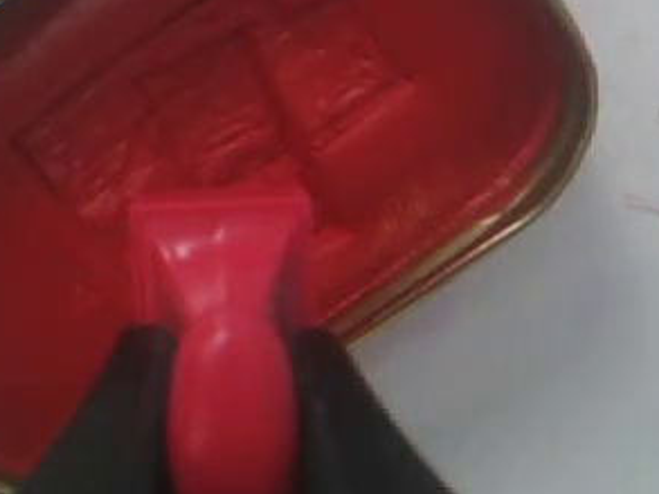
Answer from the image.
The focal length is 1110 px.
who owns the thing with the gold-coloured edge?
i can't tell who owns it from the photo.
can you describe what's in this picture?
a blurry close-up of a red container with a gold rim on a pale surface, with a bright pinkish-red piece between dark parts in front of it.
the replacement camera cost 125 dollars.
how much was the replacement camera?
125 dollars
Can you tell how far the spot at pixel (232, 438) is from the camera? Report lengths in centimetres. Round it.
Roughly 10 cm.
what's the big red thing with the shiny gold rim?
a red tin or tray
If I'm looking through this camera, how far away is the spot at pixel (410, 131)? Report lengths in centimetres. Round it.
Roughly 19 cm.
